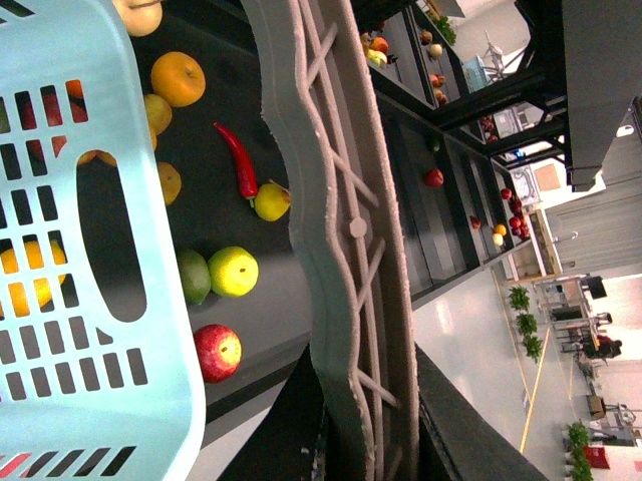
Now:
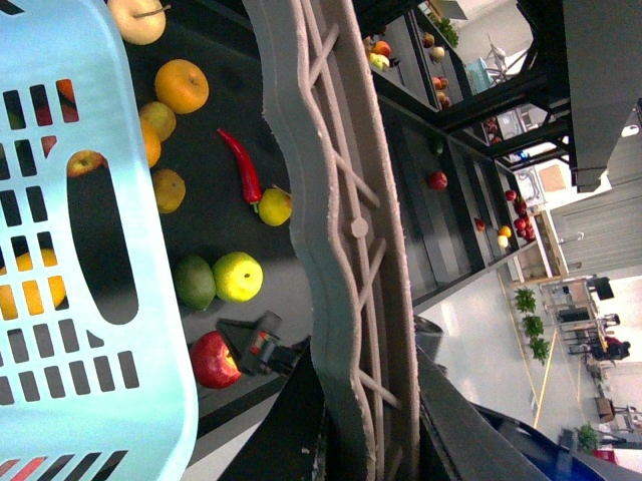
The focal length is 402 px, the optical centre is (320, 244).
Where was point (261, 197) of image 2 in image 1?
[257, 192]
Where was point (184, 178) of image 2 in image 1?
[179, 172]
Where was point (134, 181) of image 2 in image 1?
moved
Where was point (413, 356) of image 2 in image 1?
on the gripper
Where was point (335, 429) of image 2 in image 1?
on the gripper
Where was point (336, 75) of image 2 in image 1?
moved
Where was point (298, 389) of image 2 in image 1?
on the gripper
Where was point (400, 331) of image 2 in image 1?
on the gripper
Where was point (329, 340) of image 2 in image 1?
on the gripper
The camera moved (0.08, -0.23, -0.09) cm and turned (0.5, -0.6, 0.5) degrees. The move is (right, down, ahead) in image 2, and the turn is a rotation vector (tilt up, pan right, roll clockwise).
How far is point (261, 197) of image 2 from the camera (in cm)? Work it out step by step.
Match in image 1: (257, 192)
Lens distortion: small
Corrected for the turn = (257, 192) rotated by (-0.5, 0.6, -0.5) degrees = (261, 196)
Parallax in y = 196 − 197 = -1 px, too small to triangulate
Depth by eye ≈ 73.2 cm
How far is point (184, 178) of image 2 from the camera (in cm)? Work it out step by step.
Match in image 1: (179, 172)
Lens distortion: small
Corrected for the turn = (179, 172) rotated by (-0.5, 0.6, -0.5) degrees = (183, 177)
Parallax in x = 183 − 184 = -1 px, too small to triangulate
Depth by eye ≈ 61.7 cm
